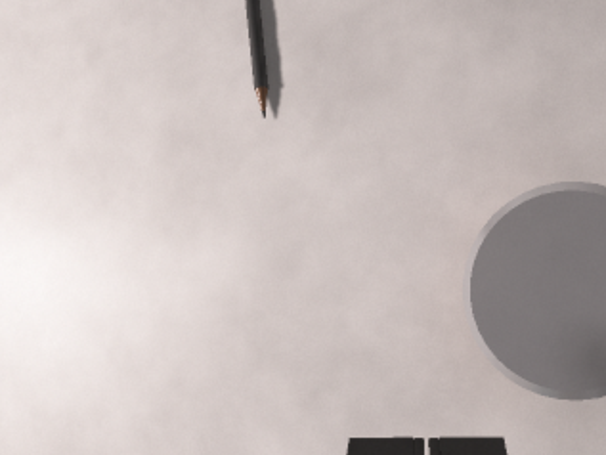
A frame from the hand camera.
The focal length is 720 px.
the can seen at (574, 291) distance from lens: 26.4 cm.
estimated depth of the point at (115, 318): 40.6 cm.
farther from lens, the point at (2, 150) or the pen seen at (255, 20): The point at (2, 150).
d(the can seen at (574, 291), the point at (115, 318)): 24.9 cm.
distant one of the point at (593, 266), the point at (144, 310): The point at (144, 310).
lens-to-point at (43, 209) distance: 43.5 cm.
